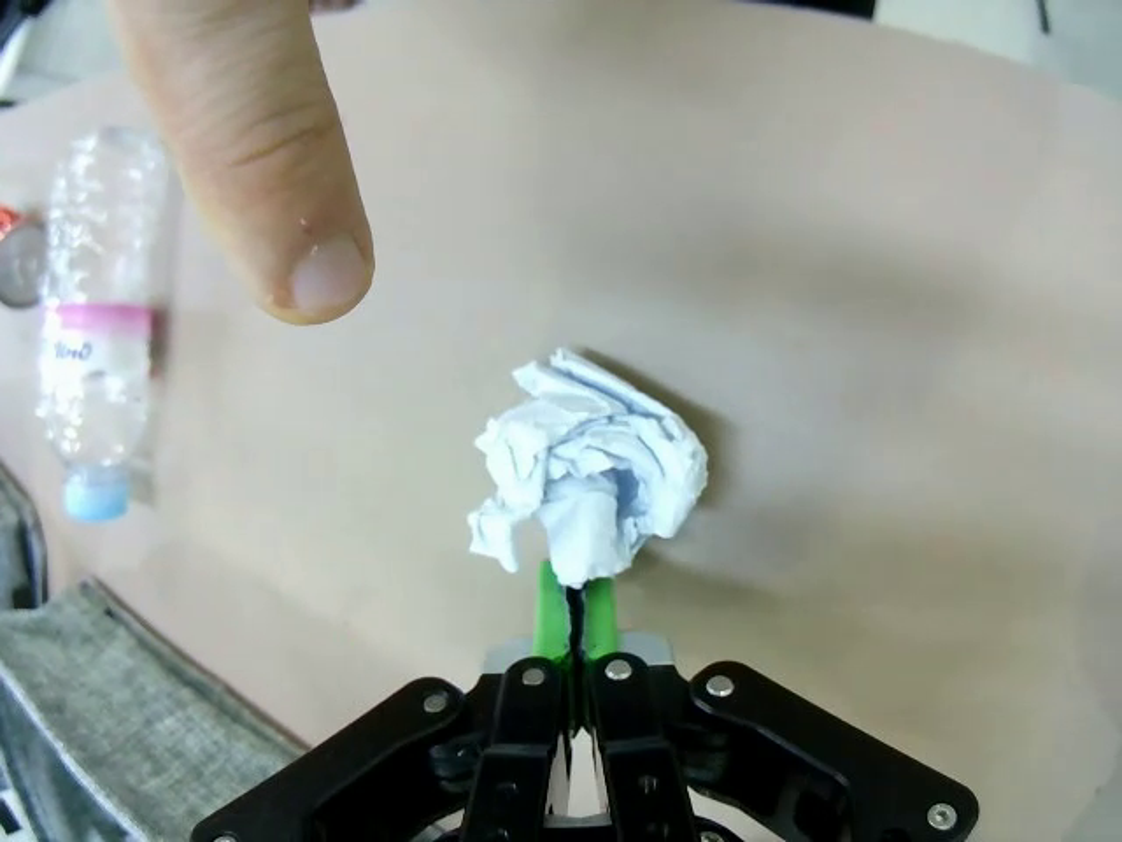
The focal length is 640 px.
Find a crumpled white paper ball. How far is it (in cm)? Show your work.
Position in the image: (588, 463)
Edges: (485, 430), (672, 536)
Size in the image = √((672 − 485)² + (536 − 430)²) = 215 px
Physical size ≈ 5.0 cm
Depth = focal length × physical size ÷ size in the image = 640 × 5.0 ÷ 215 = 14.9 cm
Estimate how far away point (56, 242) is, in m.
0.203
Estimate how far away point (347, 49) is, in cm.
19.2
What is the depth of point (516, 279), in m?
0.172
